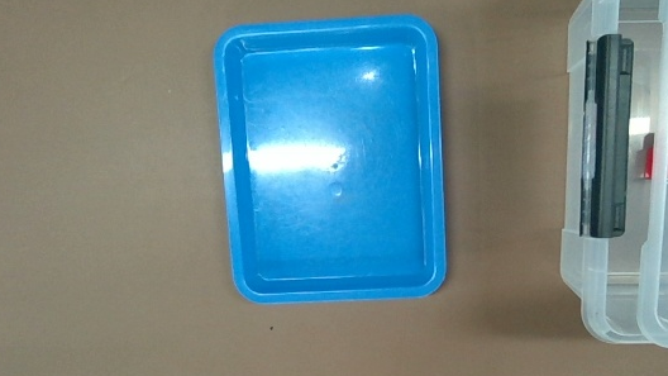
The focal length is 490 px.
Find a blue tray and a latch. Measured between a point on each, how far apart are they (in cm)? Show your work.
Blue tray: pixel (238, 163), depth ~ 60.7 cm
Latch: pixel (611, 137), depth ~ 44.1 cm
Offset in the image plane ~ 39.0 cm
Depth offset = 60.7 - 44.1 = 16.6 cm
Straight-line distance = sqrt(offset in the image plane**2 + depth offset**2) = sqrt(39.0**2 + 16.6**2) = 42.4 cm
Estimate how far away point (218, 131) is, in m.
0.613
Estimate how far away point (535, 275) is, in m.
0.631
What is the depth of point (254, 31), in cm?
57.2
